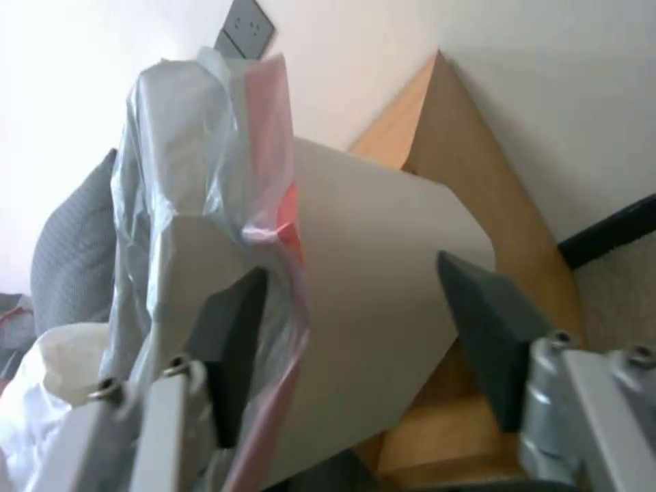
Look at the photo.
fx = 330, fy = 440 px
Prompt: What's the camera's distance to the spot at pixel (x=65, y=251)? Reply in plain English.
Response: Approximately 63.2 cm.

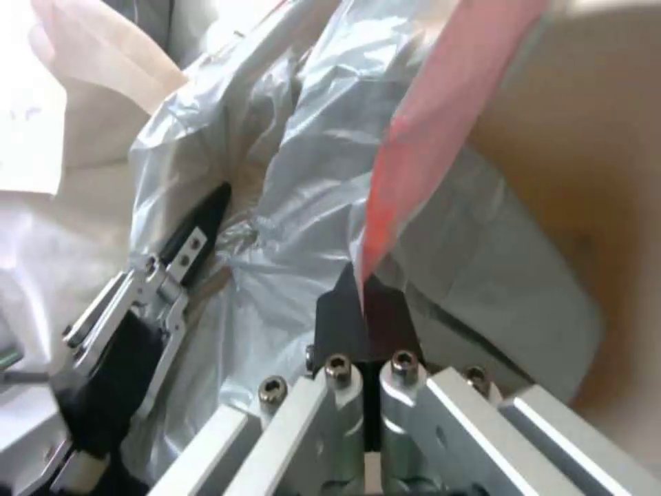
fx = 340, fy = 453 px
Prompt: What's the camera's distance to the spot at pixel (x=131, y=108)? Reply in plain English.
Response: Approximately 31.9 cm.

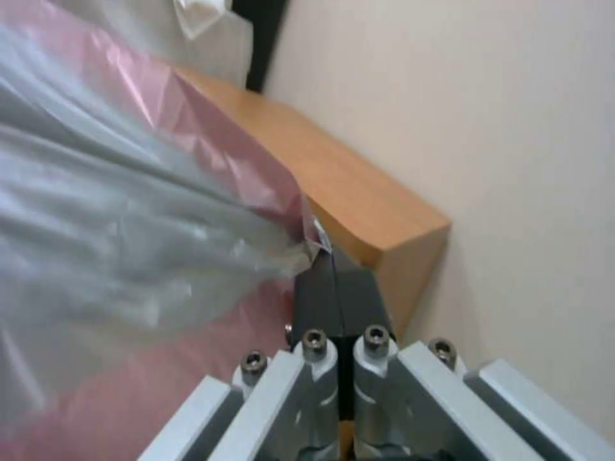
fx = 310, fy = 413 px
Prompt: What's the camera's distance to the spot at pixel (x=352, y=32)? Reply in plain English.
Response: Approximately 60.8 cm.

